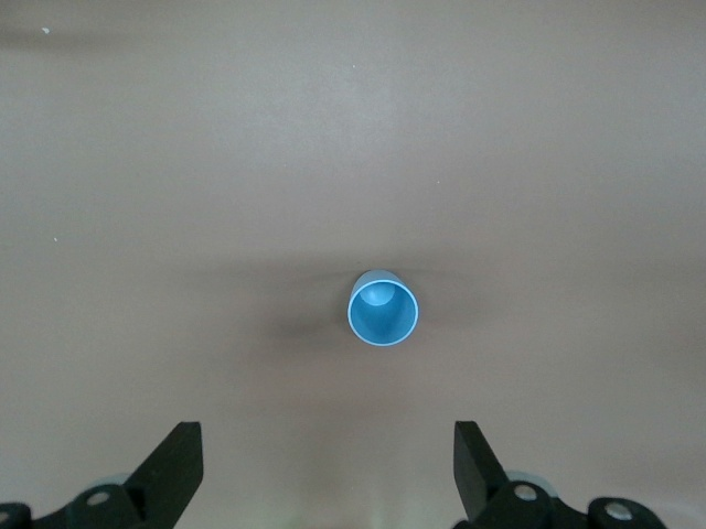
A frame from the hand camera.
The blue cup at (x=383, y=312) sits 56.8 centimetres from the camera.
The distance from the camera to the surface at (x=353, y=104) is 51.4 centimetres.
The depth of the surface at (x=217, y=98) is 50.7 centimetres.
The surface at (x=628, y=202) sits 56.0 centimetres from the camera.
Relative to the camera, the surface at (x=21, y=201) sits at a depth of 52.9 centimetres.
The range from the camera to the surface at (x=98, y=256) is 55.1 centimetres.
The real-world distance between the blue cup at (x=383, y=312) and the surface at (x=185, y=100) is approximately 35.7 centimetres.
